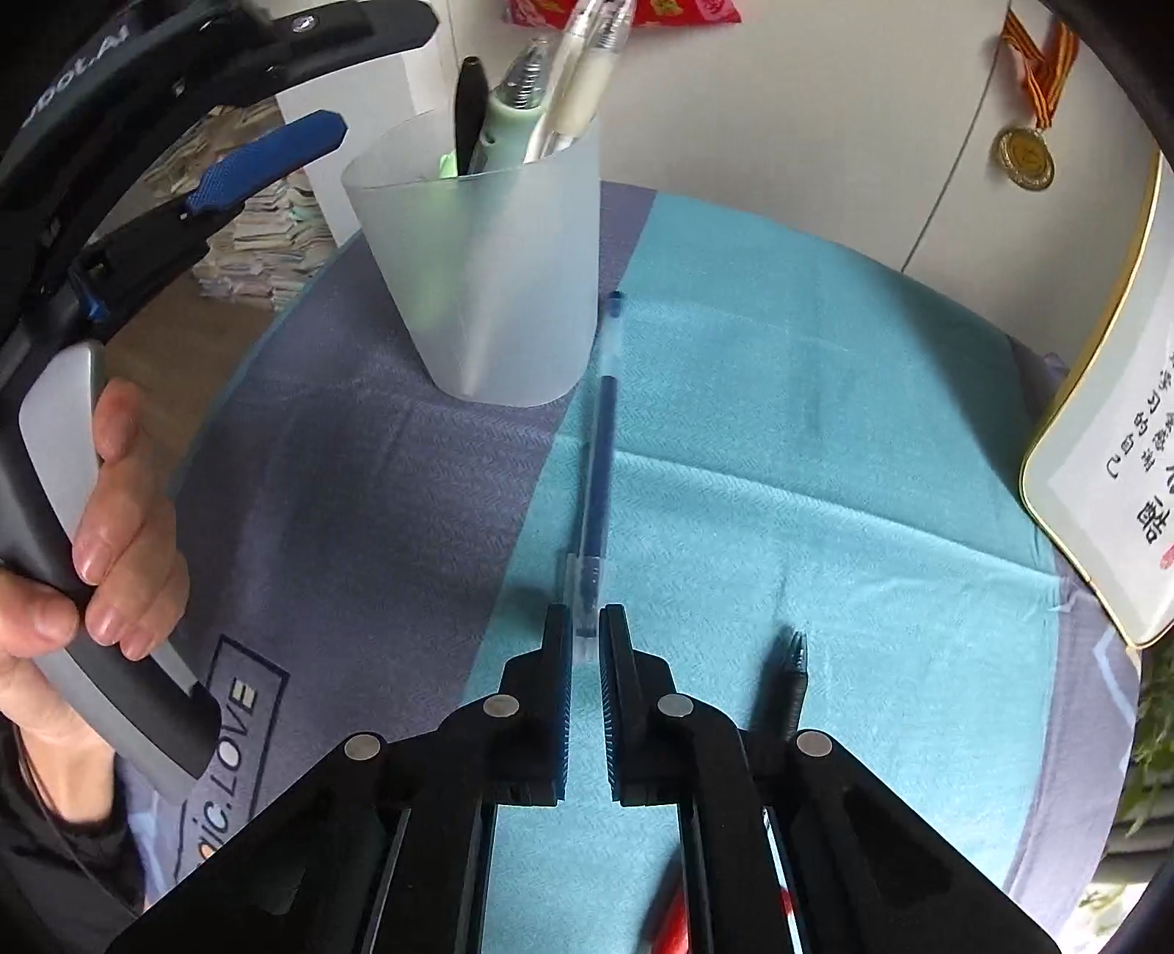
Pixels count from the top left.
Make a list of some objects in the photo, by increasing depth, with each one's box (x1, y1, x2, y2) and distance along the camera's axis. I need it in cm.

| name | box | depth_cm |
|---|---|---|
| translucent plastic cup | [342, 112, 599, 407] | 11.2 |
| paper stack | [145, 101, 335, 310] | 65.0 |

